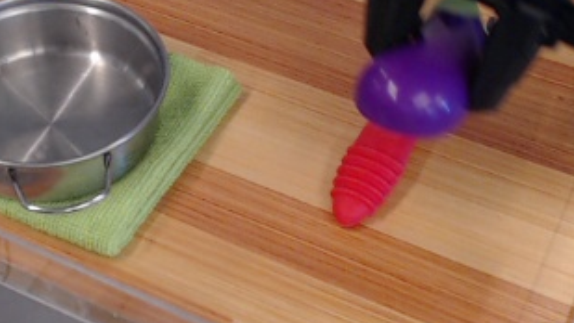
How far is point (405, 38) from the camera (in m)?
0.428
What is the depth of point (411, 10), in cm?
41.6
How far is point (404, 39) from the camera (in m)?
0.427
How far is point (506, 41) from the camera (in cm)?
38.0
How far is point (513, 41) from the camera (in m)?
0.378
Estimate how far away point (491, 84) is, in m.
0.393
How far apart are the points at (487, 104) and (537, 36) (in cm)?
3.7
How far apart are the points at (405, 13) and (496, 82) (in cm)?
4.3
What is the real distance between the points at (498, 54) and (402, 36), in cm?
4.7
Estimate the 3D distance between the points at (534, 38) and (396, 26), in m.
0.054
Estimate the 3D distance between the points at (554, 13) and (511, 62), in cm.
2.3
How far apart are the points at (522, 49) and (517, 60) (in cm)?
0.5
